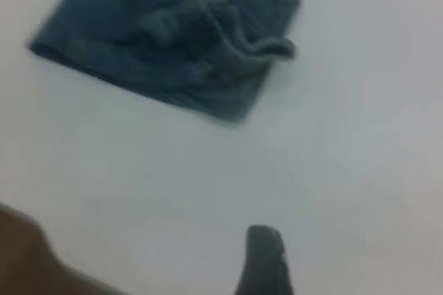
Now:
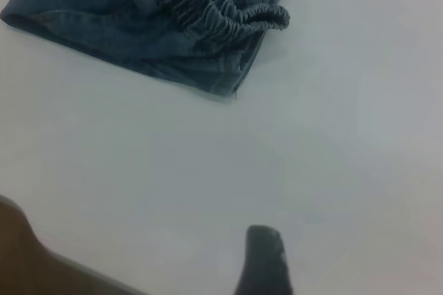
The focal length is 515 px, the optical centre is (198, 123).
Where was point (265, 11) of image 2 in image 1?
[274, 44]
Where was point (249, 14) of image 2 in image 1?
[259, 47]
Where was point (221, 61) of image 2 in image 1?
[231, 89]
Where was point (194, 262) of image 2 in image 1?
[204, 277]
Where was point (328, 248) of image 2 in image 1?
[331, 267]
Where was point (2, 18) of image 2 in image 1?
[28, 47]
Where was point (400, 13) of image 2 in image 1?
[400, 47]
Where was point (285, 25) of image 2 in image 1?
[293, 58]
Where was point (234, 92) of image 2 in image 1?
[242, 118]
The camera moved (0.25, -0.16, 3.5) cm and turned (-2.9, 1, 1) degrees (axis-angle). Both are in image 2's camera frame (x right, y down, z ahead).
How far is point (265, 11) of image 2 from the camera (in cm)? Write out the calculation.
Match in image 1: (274, 44)
Lens distortion: small
With the camera's turn undone = (274, 44) rotated by (2.9, -1, -1) degrees = (264, 16)
Parallax in y = 16 - 11 = 5 px, too small to triangulate
Estimated depth ≈ 49.2 cm
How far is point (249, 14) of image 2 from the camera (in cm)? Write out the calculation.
Match in image 1: (259, 47)
Lens distortion: small
With the camera's turn undone = (259, 47) rotated by (2.9, -1, -1) degrees = (249, 19)
Parallax in y = 19 - 14 = 5 px, too small to triangulate
Estimated depth ≈ 48.3 cm
